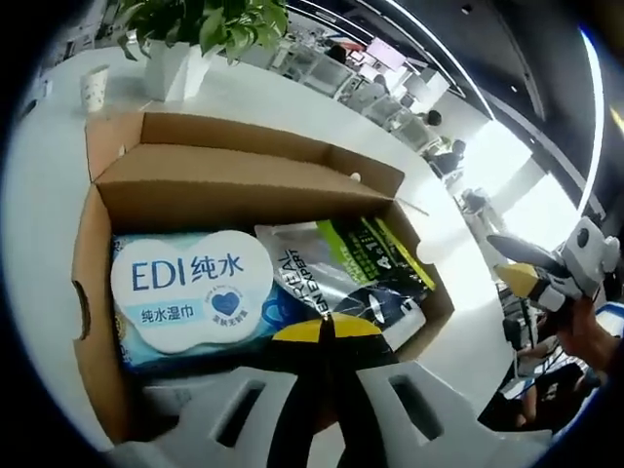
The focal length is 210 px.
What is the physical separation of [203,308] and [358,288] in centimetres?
11.2

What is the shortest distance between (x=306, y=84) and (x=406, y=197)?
207.3cm

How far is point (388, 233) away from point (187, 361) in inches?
8.85

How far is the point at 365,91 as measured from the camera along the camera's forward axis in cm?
238.8

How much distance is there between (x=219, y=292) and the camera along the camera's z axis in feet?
0.343

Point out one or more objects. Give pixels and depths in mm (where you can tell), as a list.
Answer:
- potted plant (196, 29)
- paper cup (94, 88)
- open shoe box (249, 179): 140 mm
- white table (39, 195)

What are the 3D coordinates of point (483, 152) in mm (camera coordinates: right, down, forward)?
(3936, -1788, 3619)

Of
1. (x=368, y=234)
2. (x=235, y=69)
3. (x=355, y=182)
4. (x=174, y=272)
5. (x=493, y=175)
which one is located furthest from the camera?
(x=493, y=175)

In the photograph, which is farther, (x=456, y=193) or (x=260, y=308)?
(x=456, y=193)

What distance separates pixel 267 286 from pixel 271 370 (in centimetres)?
6.8

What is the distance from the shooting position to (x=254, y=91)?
458mm

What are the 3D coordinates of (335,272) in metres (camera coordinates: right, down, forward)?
(0.012, 0.036, 0.159)

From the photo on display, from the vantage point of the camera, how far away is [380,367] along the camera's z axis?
6.1cm

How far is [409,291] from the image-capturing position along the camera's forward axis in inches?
6.77

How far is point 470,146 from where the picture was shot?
12.738 ft

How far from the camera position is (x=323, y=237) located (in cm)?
18.4

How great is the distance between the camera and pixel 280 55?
7.335 feet

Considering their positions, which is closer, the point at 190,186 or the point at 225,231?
the point at 190,186
